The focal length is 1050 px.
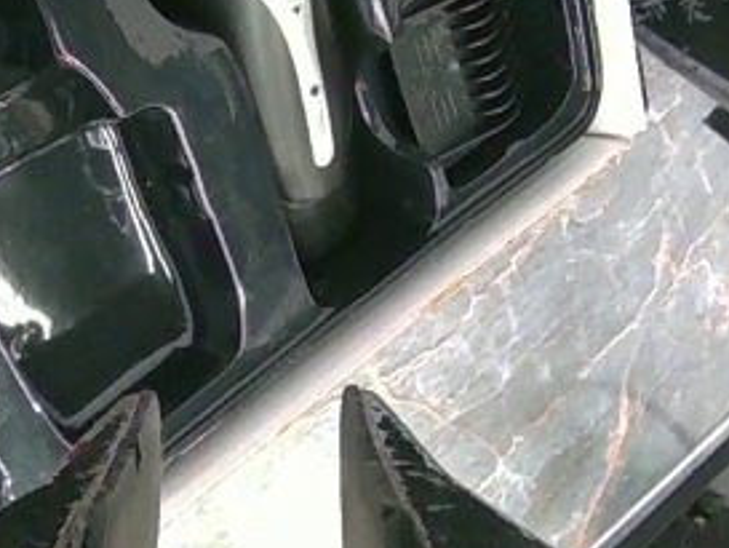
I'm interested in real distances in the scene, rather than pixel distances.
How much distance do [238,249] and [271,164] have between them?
0.021 meters

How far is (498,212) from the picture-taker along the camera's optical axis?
0.281 meters

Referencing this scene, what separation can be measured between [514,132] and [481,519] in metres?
0.201

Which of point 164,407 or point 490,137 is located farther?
point 490,137

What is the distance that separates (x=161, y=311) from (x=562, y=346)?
226mm

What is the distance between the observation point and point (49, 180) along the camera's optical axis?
0.196 metres

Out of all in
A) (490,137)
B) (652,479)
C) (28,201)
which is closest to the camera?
(28,201)

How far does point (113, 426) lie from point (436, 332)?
0.792ft

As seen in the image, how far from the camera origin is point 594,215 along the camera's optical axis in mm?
412

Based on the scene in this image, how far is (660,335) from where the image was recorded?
1.522ft

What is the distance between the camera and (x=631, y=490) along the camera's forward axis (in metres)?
0.475

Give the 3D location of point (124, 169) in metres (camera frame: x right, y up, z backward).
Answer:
(-0.049, 0.021, -0.209)

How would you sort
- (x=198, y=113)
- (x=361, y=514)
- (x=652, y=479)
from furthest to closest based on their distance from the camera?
(x=652, y=479), (x=198, y=113), (x=361, y=514)

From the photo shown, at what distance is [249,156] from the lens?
0.225m

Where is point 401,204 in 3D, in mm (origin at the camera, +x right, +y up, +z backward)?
(9, 17, -267)

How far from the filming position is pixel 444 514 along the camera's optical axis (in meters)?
0.099

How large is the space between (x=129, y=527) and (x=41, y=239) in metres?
0.100

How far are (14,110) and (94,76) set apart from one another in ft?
0.056

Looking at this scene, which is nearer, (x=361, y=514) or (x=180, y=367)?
(x=361, y=514)

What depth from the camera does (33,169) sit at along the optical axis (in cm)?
19.3

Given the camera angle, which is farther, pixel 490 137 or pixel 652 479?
pixel 652 479

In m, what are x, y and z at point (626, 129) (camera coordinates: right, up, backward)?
(0.073, 0.041, -0.306)

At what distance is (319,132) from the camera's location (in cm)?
24.3
